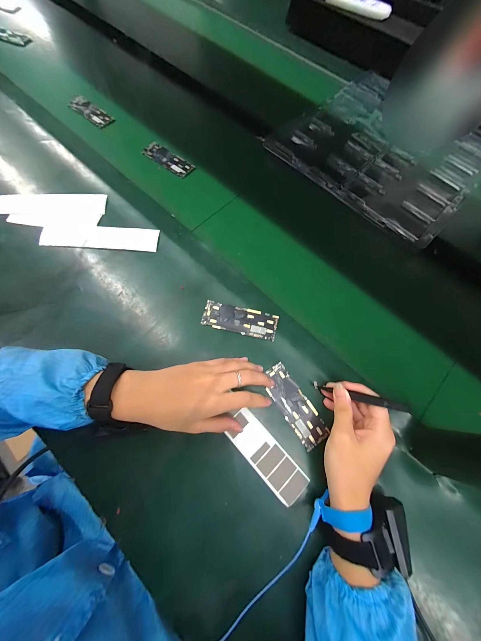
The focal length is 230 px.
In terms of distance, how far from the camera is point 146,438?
12.63 inches

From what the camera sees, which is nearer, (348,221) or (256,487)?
(256,487)

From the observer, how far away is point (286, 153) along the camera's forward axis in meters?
0.51

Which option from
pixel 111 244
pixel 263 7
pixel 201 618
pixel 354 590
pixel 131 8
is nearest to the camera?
pixel 354 590

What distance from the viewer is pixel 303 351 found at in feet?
1.22

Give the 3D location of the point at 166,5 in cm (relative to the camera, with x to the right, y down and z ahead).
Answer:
(-25.4, -108.5, 79.6)

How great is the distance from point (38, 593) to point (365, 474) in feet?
1.06

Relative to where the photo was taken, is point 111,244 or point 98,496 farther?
point 111,244

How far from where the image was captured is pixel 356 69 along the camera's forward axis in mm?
601

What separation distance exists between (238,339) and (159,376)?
138 mm

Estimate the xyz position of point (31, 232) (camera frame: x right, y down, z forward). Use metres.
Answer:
(-0.394, -0.166, 0.436)

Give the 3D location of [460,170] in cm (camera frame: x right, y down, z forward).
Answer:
(48.6, -33.1, 51.1)

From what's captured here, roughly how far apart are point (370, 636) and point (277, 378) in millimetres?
258

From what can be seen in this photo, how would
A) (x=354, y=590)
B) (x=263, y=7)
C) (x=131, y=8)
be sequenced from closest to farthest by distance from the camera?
(x=354, y=590) < (x=263, y=7) < (x=131, y=8)

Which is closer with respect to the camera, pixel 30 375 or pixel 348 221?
pixel 30 375

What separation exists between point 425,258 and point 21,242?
0.77 meters

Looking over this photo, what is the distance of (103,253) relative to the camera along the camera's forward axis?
1.414 feet

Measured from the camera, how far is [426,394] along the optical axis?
1.182ft

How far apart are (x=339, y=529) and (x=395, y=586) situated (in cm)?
6.8

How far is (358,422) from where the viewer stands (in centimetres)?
32.0

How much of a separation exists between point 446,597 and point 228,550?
0.26m

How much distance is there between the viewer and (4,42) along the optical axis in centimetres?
64.8

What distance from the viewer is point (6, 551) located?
221mm
